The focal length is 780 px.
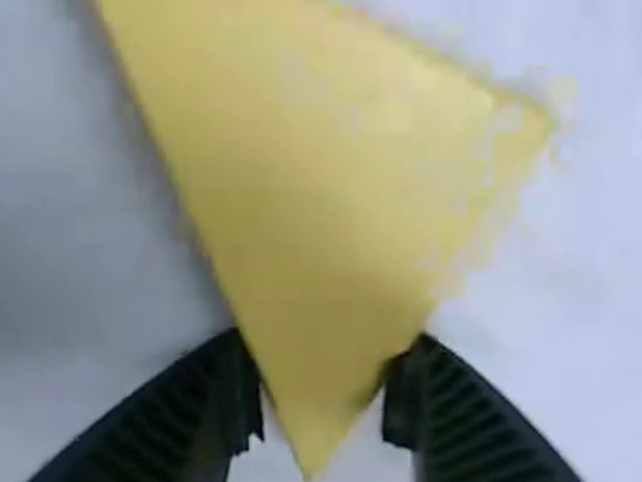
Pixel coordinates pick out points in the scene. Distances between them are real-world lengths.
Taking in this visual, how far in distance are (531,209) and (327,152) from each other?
0.103ft

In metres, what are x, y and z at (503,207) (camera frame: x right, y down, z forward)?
(0.027, -0.005, 0.117)

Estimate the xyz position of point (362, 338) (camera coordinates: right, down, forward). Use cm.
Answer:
(0.7, 1.5, 12.3)

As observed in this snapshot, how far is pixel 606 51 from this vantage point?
0.348 feet

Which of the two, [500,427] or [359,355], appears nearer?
[500,427]

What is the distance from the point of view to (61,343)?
12.6 centimetres

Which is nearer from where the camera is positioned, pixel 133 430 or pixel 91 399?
pixel 133 430

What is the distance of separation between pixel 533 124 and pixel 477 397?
0.129ft

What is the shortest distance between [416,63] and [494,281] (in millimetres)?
36

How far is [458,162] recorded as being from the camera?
11.5cm

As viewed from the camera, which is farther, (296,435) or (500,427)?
(296,435)

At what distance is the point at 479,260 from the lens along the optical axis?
12.0 centimetres

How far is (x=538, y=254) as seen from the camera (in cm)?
11.9

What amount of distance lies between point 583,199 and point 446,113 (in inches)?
0.94

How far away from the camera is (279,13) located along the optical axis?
0.11 metres

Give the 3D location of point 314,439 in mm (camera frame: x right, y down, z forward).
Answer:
(-1, 33, 131)

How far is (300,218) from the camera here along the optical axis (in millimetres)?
116

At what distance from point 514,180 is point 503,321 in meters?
0.02

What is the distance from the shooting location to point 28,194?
4.55 inches

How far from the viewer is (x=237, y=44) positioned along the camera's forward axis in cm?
10.9
